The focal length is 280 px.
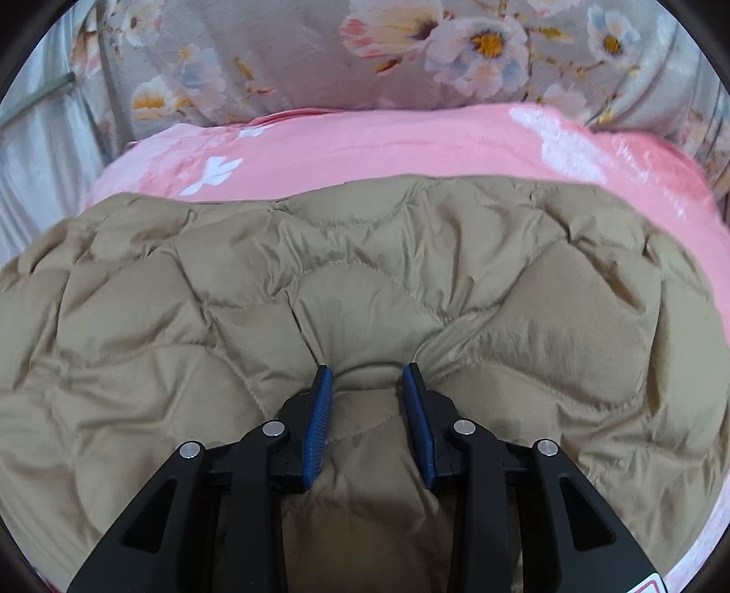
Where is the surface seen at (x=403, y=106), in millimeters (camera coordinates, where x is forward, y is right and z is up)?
(464, 73, 403)

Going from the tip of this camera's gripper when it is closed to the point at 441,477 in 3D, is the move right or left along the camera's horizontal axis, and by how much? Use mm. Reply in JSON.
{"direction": "right", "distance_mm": 18}

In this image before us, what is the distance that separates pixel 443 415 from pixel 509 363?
0.138 feet

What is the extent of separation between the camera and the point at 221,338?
12.8 cm

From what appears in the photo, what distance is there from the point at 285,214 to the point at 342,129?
1.049 feet

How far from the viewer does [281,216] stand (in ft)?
0.525

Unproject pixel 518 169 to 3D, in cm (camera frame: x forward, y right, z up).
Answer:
(27.5, 18.1, 16.4)

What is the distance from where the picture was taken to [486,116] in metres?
0.394

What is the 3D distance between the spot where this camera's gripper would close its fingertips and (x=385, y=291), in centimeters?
4.4

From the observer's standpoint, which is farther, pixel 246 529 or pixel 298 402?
pixel 298 402

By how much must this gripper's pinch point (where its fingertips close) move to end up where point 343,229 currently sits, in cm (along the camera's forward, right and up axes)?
(2.4, -1.4, 7.9)

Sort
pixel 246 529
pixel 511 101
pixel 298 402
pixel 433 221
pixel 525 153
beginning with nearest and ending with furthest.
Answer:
1. pixel 246 529
2. pixel 298 402
3. pixel 433 221
4. pixel 525 153
5. pixel 511 101

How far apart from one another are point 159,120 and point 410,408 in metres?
0.806

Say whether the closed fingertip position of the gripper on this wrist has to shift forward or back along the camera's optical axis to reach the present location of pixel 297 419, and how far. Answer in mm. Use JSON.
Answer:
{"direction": "back", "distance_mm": 47}

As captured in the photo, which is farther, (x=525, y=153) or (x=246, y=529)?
(x=525, y=153)

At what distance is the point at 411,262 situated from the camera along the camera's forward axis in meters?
0.138

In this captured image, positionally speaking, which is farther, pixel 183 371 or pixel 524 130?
pixel 524 130

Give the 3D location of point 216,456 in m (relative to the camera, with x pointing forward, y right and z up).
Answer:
(0.066, -0.044, -0.044)

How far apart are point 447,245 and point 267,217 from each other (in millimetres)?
108

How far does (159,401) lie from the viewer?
0.350 feet

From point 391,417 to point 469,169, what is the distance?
0.288m

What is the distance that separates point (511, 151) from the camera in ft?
0.987

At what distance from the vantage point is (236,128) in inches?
19.68

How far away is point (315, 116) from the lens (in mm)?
468

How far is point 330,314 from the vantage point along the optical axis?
0.129 meters

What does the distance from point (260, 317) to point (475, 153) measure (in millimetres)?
322

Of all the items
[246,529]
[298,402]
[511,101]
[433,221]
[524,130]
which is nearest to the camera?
[246,529]
